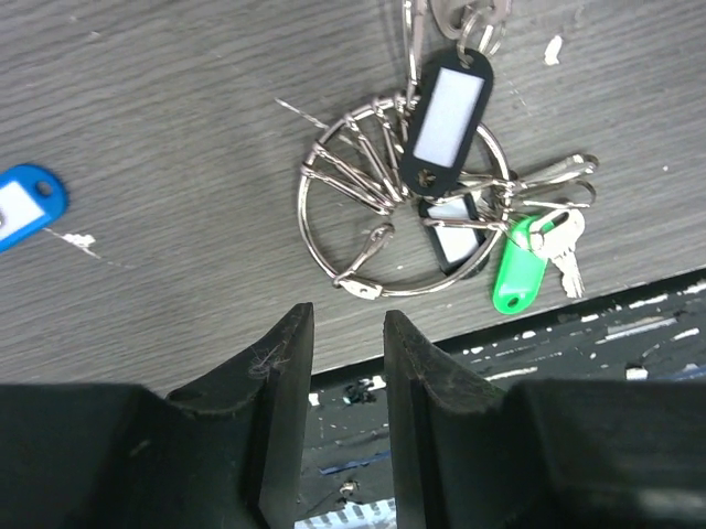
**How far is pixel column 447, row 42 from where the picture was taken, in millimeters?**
Around 144mm

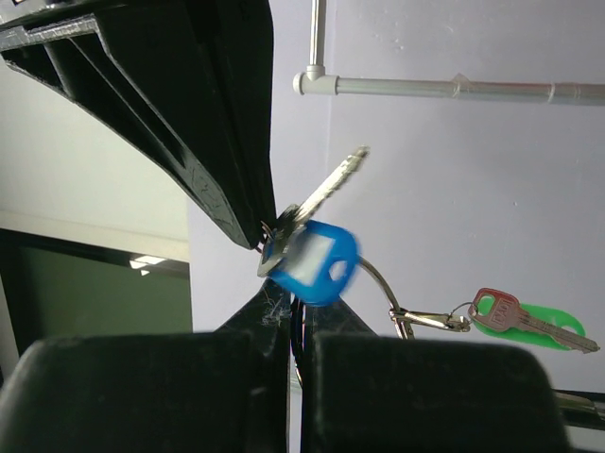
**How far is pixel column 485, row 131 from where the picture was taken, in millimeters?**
Around 635mm

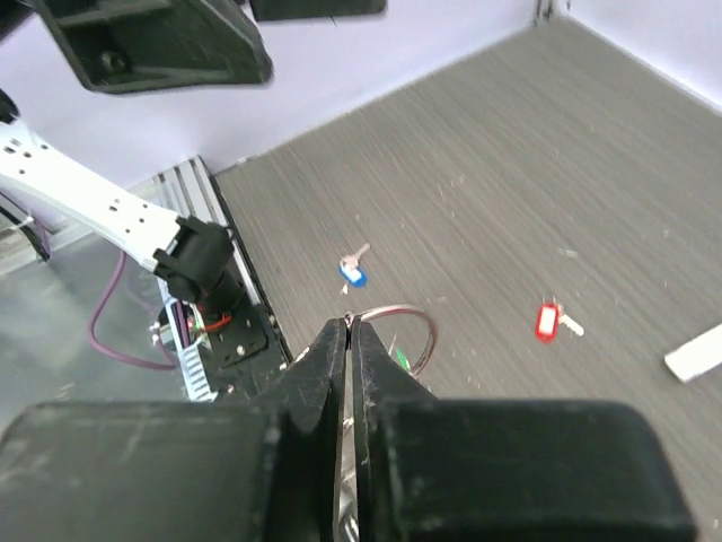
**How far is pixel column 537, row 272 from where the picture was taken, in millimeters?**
Around 562mm

